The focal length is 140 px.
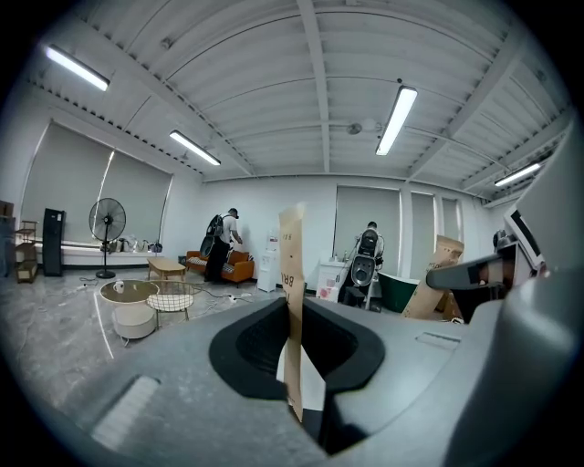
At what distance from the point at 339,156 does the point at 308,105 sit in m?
1.34

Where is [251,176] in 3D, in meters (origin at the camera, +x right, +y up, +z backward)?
(-1.044, 1.497, -3.490)

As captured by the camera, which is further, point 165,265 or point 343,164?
point 343,164

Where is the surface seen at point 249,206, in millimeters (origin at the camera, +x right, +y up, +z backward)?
(-1076, 674, -3538)

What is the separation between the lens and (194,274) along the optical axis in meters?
3.00

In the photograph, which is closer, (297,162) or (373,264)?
(373,264)

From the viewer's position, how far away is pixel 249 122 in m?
1.87

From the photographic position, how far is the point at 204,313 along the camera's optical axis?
60.33 inches

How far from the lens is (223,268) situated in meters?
2.77

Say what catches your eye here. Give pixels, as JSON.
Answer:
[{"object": "flat brown toothbrush pack", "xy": [292, 261]}]

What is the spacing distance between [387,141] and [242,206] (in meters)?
3.44

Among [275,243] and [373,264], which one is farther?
[275,243]

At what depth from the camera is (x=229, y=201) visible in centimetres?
372.5

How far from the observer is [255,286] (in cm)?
291.3

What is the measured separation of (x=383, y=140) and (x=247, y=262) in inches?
132.70

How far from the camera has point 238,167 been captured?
11.475 feet

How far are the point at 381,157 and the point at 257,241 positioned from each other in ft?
11.00

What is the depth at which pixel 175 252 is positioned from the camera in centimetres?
338.3
